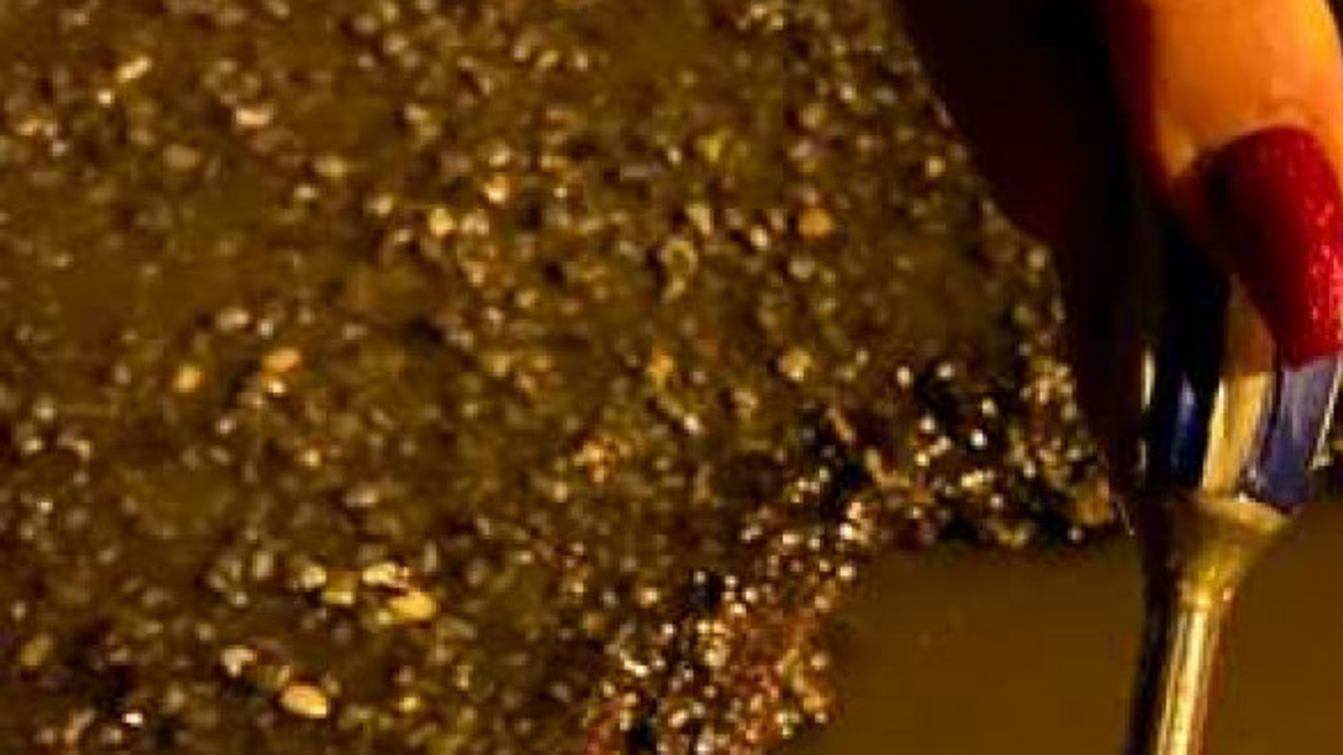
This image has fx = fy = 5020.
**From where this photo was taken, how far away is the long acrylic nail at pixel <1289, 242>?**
Approximately 45.7 cm.

